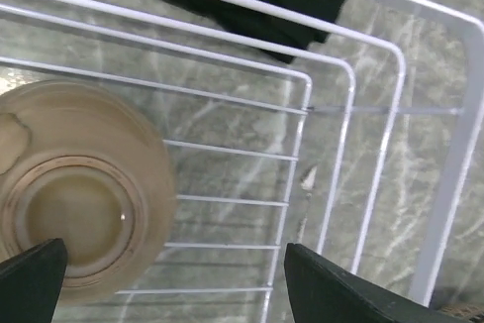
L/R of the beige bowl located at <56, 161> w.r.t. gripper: left
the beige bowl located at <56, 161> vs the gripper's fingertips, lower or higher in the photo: higher
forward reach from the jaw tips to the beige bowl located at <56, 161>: 2.0 cm
